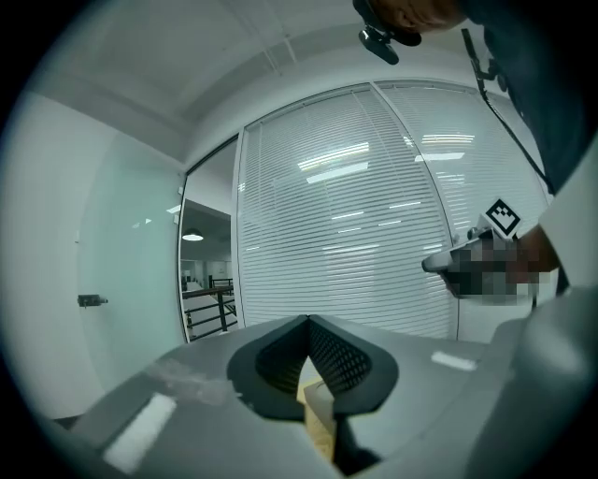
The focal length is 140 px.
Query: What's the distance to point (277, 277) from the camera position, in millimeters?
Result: 735 mm
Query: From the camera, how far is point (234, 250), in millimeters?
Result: 822 mm
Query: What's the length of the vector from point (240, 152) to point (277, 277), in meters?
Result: 0.994 m
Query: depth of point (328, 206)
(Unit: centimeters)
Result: 70.1 cm
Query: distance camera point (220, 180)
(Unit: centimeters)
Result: 208.5 cm
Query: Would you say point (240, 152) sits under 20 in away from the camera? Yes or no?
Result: No
